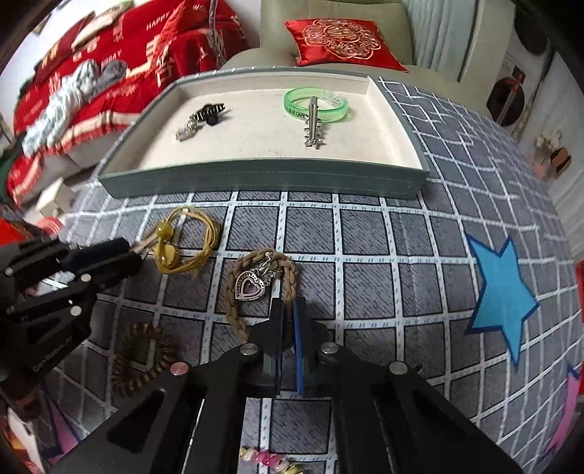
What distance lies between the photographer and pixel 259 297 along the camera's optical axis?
0.132 meters

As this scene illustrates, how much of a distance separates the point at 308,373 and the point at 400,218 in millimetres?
139

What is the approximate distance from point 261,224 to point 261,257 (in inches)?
1.11

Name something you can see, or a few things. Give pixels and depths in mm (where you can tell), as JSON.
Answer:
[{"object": "brown spiral hair tie", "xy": [142, 354]}, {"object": "green bangle", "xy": [336, 114]}, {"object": "silver hair clip", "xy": [313, 126], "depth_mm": 189}, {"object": "heart pendant", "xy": [250, 286], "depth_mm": 134}, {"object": "braided tan bracelet", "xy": [288, 276]}, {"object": "yellow cord hair tie", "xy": [186, 240]}]

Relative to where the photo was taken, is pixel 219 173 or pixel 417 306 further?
pixel 219 173

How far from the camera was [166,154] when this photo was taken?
199 millimetres

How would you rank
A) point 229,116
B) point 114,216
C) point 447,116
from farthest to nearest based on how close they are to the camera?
point 447,116 → point 229,116 → point 114,216

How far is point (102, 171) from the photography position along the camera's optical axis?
154 millimetres

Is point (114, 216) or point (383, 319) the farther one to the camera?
point (114, 216)

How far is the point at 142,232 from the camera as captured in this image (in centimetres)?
15.8

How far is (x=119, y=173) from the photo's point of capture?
14.7 centimetres

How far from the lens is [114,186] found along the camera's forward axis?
16.0 centimetres

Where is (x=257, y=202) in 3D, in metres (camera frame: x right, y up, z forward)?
(-0.021, 0.035, 0.166)

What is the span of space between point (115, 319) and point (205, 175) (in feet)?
0.427

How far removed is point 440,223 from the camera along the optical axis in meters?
0.155

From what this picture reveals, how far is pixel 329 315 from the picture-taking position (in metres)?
0.127

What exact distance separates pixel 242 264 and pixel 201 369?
8.2 centimetres

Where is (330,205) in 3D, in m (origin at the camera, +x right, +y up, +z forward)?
(0.033, 0.033, 0.164)
